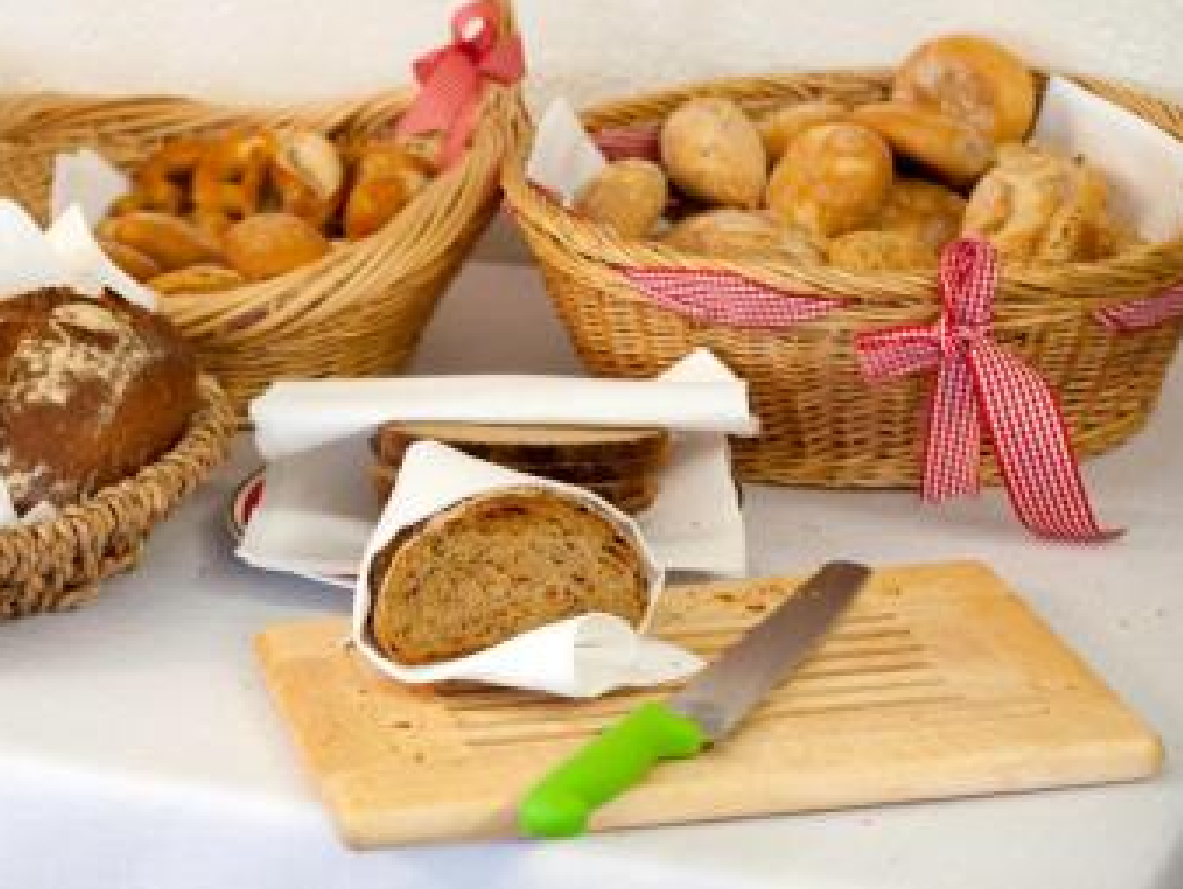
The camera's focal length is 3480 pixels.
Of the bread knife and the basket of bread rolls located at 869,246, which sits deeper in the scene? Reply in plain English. Probably the basket of bread rolls.
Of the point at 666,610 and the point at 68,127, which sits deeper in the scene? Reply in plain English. Probably the point at 68,127.
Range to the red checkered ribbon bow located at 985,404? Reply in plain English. I'd estimate 1.84 metres.
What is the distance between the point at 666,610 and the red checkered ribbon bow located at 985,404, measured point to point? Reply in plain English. I get 0.22 metres.
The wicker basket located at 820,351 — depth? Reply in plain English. Somewhere near 1.87 metres.
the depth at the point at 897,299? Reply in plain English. Maybe 1.84 metres.
